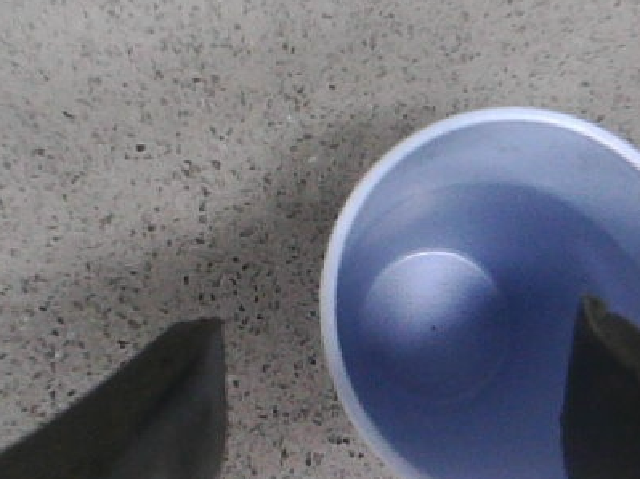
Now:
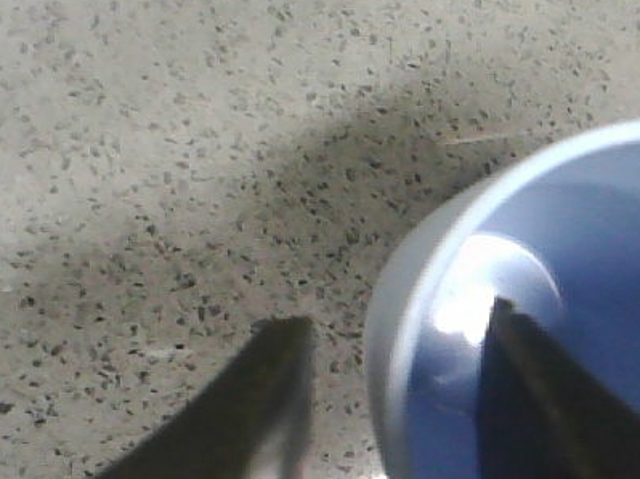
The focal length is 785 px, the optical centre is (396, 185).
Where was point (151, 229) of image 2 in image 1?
out of view
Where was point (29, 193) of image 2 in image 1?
[594, 18]
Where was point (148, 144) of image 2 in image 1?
out of view
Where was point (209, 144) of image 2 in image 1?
out of view
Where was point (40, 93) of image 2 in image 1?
out of view
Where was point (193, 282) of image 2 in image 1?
out of view
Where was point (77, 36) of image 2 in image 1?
out of view
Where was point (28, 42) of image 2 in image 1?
out of view
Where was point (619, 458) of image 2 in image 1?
on the gripper
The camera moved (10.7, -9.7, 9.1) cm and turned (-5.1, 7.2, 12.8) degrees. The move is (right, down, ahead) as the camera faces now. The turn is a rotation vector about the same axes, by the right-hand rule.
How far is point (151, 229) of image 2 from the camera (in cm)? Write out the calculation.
Same point in image 1: out of view, so can't triangulate
Depth by eye ~ 19.6 cm
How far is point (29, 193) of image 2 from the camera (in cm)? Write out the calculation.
Same point in image 1: (594, 18)
Lens distortion: small
Without the rotation = (594, 18) rotated by (5.1, -7.2, -12.8) degrees = (447, -81)
Parallax in x = 447 - 29 = 418 px
Pixels from centre = 447 - 396 = 51 px
Depth = (focal length * move right - pixels from centre * move ahead) / parallax = (785 * 10.7 - 51 * 9.1) / 418 = (8399.5 - 464.1) / 418 = 7935.4 / 418 = 19.0 cm
